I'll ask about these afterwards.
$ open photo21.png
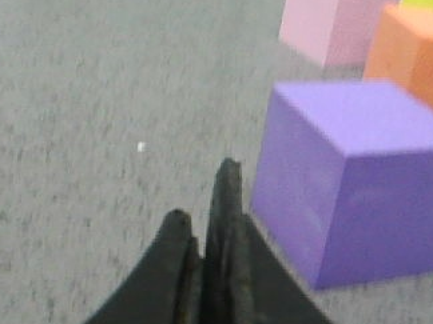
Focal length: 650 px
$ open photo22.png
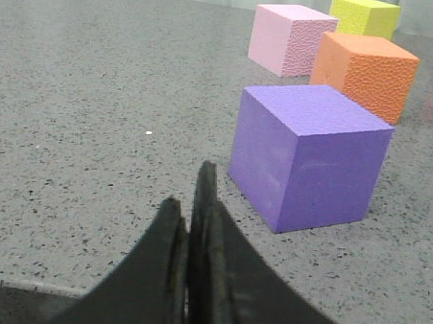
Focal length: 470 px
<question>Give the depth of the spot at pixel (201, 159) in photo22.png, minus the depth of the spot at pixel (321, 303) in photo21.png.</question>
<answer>0.061 m</answer>
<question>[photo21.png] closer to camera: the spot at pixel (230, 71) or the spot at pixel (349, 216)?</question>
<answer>the spot at pixel (349, 216)</answer>
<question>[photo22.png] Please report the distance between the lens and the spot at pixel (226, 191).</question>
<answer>about 0.281 m</answer>
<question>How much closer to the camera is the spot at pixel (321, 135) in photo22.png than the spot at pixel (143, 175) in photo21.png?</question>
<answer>0.080 m</answer>
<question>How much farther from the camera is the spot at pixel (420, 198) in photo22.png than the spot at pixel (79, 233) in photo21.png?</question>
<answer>0.045 m</answer>
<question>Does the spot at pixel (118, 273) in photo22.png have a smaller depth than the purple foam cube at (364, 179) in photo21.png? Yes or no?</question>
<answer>yes</answer>
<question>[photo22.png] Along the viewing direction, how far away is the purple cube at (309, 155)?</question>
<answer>about 0.234 m</answer>
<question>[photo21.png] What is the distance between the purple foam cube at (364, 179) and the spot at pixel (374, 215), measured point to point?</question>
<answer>about 0.018 m</answer>
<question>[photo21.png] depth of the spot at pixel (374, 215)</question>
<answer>about 0.246 m</answer>
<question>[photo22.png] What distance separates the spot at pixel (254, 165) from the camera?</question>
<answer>about 0.266 m</answer>
